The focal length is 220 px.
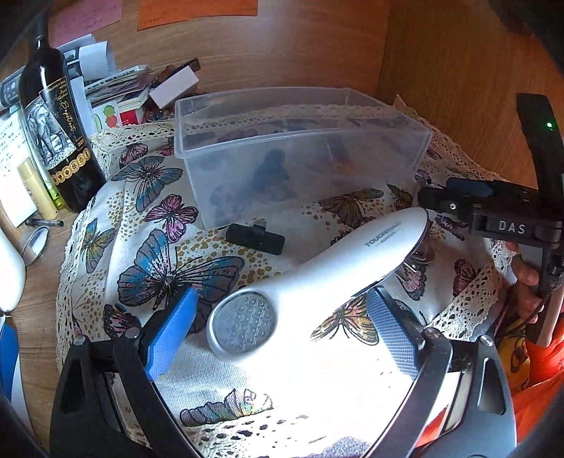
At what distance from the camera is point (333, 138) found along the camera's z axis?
0.152 m

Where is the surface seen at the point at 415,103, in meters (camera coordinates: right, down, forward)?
(0.292, -0.272, 0.349)

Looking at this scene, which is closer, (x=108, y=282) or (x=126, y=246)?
(x=108, y=282)

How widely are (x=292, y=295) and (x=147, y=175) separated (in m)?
0.213

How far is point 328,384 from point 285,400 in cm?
2.6

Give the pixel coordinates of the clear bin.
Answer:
[300, 148]

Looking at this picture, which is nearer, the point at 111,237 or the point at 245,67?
the point at 111,237

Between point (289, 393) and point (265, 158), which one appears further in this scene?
point (265, 158)

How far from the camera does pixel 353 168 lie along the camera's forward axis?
0.189m

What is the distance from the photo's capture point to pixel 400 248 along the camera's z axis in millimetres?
103

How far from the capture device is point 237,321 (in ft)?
0.305

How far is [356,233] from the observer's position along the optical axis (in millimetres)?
118

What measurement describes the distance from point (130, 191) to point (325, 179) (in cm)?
20.2

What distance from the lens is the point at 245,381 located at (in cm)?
9.6

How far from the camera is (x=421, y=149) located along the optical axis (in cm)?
20.6

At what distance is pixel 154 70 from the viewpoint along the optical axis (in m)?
0.249

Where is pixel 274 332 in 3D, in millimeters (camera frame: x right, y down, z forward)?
(-3, 45, 86)

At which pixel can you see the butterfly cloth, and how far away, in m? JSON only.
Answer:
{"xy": [169, 254], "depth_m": 0.149}

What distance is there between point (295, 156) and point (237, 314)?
0.114m
